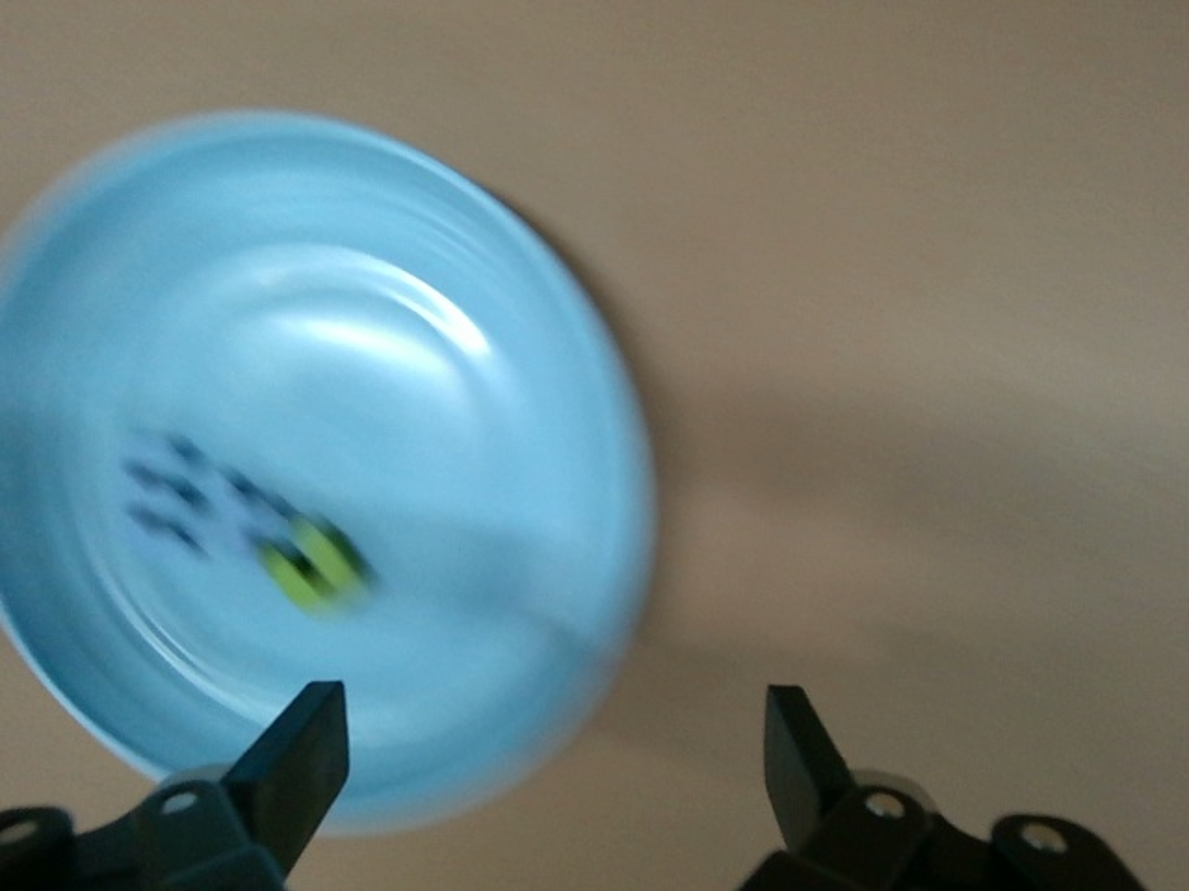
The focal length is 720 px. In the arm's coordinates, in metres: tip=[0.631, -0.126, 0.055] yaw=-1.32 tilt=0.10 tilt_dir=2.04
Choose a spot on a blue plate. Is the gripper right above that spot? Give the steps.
Blue plate: at (324, 427)
Spot straight below the gripper: (575, 662)
Gap right in the image ≈ -0.075 m
Gap up in the image ≈ 0.066 m
Image right, in the arm's axes = (cos(yaw), sin(yaw)) = (cos(-1.32), sin(-1.32)) = (0.248, -0.969)
Image up, in the arm's axes = (-sin(yaw), cos(yaw)) = (0.969, 0.248)
Move = gap right × image right + gap up × image up = -0.075 × (0.248, -0.969) + 0.066 × (0.969, 0.248) = (0.045, 0.089) m
Target = tip + move = (0.631, -0.126) + (0.045, 0.089) = (0.676, -0.037) m
Length of the move = √(0.045² + 0.089²) = 0.100 m
Lined up (within 0.02 m)? 0.100 ≥ 0.02, so no
